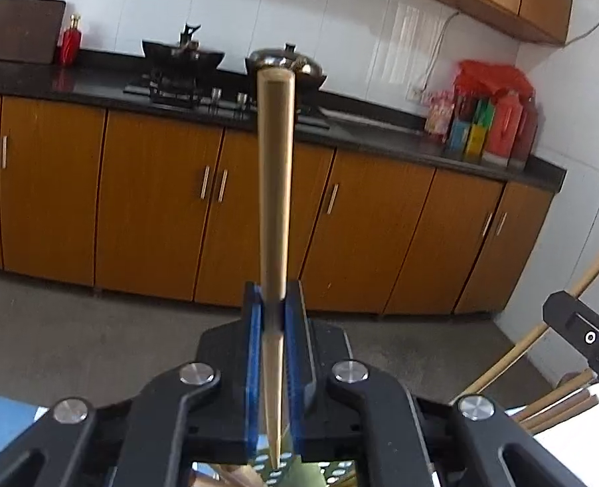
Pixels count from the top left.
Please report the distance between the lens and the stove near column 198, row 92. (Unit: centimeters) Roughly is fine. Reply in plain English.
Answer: Looking through the camera, the stove near column 198, row 92 is about 138 cm away.
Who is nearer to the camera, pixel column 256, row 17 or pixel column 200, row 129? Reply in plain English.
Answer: Depth-wise, of pixel column 256, row 17 and pixel column 200, row 129, the nearer is pixel column 200, row 129.
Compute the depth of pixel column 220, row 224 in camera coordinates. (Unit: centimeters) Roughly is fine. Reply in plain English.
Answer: The z-distance from the camera to pixel column 220, row 224 is 140 cm.
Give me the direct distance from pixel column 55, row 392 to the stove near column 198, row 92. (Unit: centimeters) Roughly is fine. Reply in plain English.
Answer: The distance separating pixel column 55, row 392 and the stove near column 198, row 92 is roughly 114 cm.
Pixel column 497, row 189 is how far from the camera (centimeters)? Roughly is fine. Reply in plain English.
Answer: From the lens, pixel column 497, row 189 is about 161 cm away.
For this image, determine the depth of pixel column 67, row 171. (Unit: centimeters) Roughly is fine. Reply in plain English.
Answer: The camera is separated from pixel column 67, row 171 by 118 cm.
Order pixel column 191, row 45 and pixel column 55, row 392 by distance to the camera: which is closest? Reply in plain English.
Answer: Of pixel column 191, row 45 and pixel column 55, row 392, the lower depth value goes to pixel column 55, row 392.
